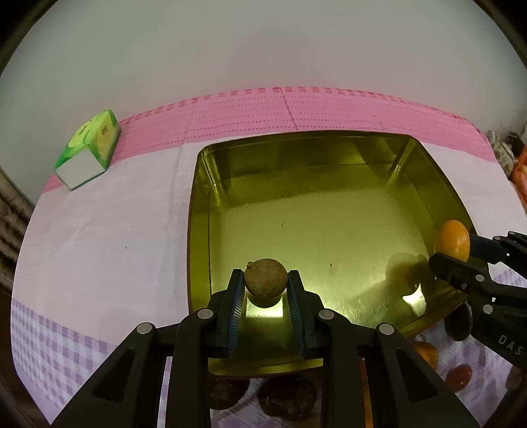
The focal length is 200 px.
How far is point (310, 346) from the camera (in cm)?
6.4
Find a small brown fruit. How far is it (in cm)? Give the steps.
Pixel: (264, 275)
Edge pixels: (244, 278), (287, 278)
Size in the image = 287 − 244 = 43 px
Actual size ≈ 2.4 cm
Depth = focal length × actual size / size in the image = 200 × 2.4 / 43 = 11.2 cm
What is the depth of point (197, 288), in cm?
11.6
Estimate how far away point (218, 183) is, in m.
0.201
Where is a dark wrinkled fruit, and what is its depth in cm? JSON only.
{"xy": [224, 392], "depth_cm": 9.5}
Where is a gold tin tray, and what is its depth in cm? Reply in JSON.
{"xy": [350, 208], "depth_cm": 18.3}
